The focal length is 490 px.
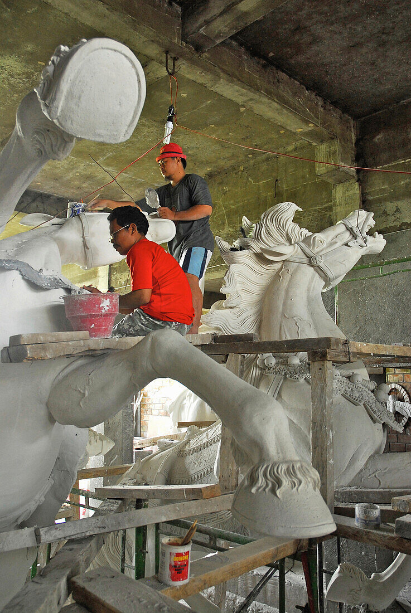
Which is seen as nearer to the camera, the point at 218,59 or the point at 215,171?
the point at 218,59

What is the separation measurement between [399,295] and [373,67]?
243 cm

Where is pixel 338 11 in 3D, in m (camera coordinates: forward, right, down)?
(4.35, 1.17, -2.61)

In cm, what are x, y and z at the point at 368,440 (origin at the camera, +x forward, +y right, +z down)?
(290, 96, 79)

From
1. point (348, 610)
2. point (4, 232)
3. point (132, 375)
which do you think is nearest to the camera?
point (132, 375)

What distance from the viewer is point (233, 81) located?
4766mm

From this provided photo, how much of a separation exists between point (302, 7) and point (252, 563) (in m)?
4.42

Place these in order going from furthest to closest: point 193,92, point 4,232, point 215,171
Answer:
1. point 4,232
2. point 215,171
3. point 193,92

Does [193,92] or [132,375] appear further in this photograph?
[193,92]

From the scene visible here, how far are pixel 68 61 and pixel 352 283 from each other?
5.06 metres

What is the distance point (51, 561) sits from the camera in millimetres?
1663

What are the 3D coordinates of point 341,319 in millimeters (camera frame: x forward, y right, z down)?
(5828, 1613, 149)

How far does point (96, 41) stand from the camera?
47.0 inches

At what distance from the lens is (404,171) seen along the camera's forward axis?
217 inches

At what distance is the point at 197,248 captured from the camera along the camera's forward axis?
394 cm

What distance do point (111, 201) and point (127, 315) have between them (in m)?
0.63

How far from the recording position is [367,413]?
9.83ft

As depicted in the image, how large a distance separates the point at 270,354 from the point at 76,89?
7.07 ft

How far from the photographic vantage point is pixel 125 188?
25.9 ft

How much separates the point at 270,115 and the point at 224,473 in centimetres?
412

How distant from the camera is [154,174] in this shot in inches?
291

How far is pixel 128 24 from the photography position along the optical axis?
396 centimetres

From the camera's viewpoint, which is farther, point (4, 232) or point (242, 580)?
point (4, 232)
